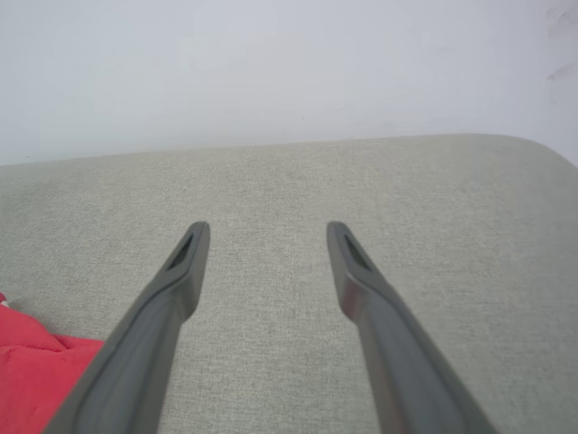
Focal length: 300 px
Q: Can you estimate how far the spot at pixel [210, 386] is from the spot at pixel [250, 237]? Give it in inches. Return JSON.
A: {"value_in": 5.3}
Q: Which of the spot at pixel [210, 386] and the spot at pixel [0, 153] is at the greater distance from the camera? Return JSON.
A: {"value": "spot at pixel [0, 153]"}
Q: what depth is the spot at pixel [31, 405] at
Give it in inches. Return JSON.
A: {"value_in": 6.7}
